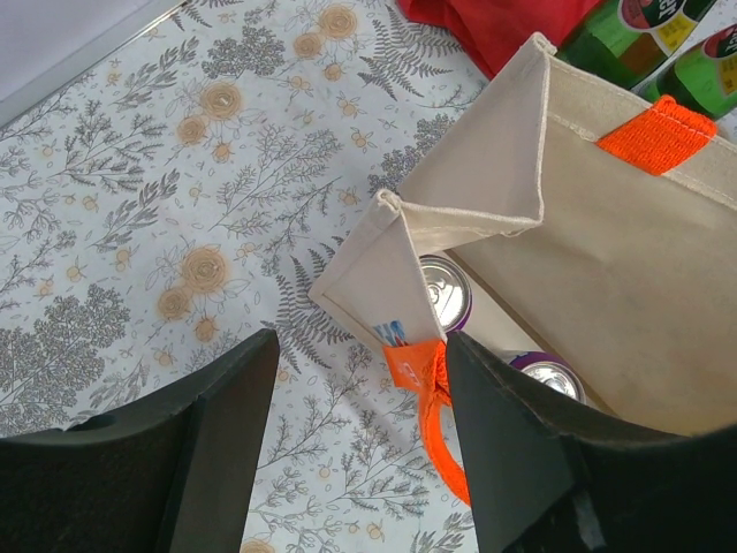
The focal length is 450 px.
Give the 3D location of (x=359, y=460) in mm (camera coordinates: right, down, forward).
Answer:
(-10, 161, 406)

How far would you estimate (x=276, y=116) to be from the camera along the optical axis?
1.471ft

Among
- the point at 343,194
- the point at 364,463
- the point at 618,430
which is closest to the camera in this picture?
the point at 618,430

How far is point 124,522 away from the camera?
61 mm

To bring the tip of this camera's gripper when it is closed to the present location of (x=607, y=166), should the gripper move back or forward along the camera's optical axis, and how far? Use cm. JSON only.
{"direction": "forward", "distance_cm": 8.4}

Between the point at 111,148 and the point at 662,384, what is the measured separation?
1.764 feet

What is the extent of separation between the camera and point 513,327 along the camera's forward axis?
42.8cm

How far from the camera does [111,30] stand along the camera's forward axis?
1.488 ft

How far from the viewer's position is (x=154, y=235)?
426 millimetres

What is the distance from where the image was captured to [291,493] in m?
0.40

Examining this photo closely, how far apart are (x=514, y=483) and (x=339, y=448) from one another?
1.139ft

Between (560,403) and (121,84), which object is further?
(121,84)

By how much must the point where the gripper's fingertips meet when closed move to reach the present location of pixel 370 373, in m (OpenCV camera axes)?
(0.003, 0.066, 0.268)

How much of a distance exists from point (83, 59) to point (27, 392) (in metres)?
0.33

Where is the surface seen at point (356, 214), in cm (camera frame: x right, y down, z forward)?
(-1.5, -6.6, 43.9)

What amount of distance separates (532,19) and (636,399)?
38.6cm

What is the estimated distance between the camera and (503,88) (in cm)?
21.8

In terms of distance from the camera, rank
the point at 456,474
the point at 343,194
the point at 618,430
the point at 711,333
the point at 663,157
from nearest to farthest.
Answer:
the point at 618,430
the point at 663,157
the point at 456,474
the point at 711,333
the point at 343,194

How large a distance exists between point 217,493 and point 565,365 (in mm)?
283

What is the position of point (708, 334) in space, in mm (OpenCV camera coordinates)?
(230, 35, 302)

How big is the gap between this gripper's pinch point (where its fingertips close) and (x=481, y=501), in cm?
6.2

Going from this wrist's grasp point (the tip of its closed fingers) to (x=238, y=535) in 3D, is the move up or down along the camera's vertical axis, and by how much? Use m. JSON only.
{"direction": "down", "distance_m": 0.043}

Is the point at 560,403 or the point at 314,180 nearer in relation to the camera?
the point at 560,403

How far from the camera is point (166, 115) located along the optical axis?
1.453ft

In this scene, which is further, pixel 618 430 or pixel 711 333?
pixel 711 333

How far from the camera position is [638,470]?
0.154 feet

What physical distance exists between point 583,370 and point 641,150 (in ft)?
0.79
